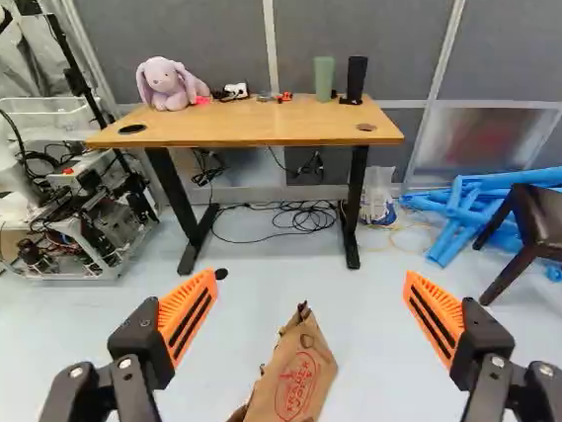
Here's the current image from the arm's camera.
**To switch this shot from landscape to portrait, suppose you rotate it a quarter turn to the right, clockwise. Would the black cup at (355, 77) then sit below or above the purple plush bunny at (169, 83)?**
below

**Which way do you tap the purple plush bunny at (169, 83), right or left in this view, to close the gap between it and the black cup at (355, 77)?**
right

